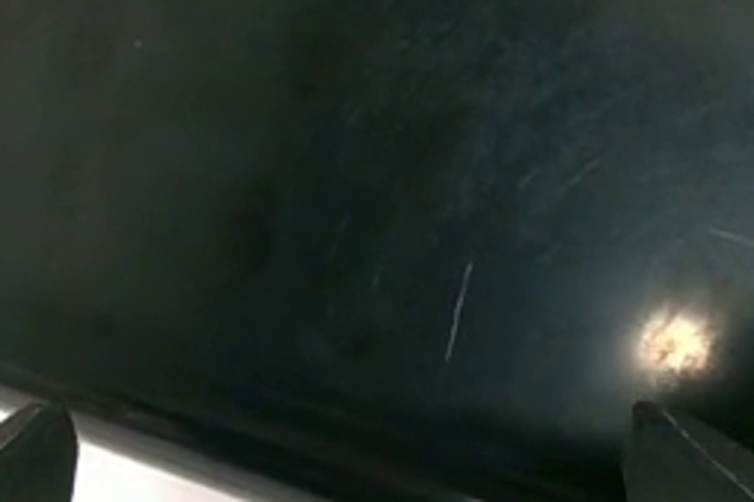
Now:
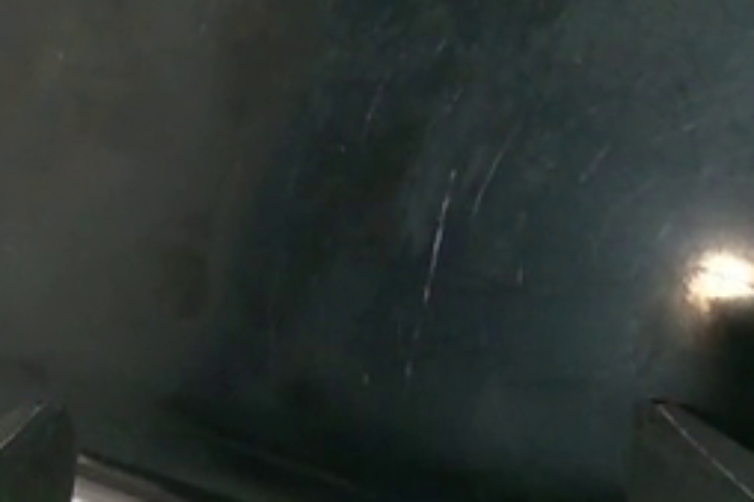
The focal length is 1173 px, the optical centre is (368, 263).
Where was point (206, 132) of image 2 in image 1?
[271, 113]
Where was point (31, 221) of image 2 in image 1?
[104, 192]
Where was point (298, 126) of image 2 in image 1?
[356, 108]
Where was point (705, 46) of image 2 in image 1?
[719, 41]
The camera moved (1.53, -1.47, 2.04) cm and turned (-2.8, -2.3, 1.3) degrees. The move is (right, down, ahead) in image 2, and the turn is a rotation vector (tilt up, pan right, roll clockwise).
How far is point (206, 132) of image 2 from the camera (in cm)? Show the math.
In image 1: (271, 113)
Lens distortion: small
Without the rotation = (271, 113) rotated by (2.8, 2.3, -1.3) degrees = (314, 57)
Parallax in x = 314 - 206 = 108 px
Pixels from centre = 314 - 368 = -54 px
Depth = (focal length × move right - pixels from centre × move ahead) / parallax = (1173 × 1.53 - (-54) × 2.04) / 108 = (1794.69 - (-110.16)) / 108 = 1904.85 / 108 = 17.6 cm
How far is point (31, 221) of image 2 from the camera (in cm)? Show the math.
In image 1: (104, 192)
Lens distortion: small
Without the rotation = (104, 192) rotated by (2.8, 2.3, -1.3) degrees = (150, 141)
Parallax in x = 150 - 31 = 119 px
Pixels from centre = 150 - 368 = -218 px
Depth = (focal length × move right - pixels from centre × move ahead) / parallax = (1173 × 1.53 - (-218) × 2.04) / 119 = (1794.69 - (-444.72)) / 119 = 2239.41 / 119 = 18.8 cm
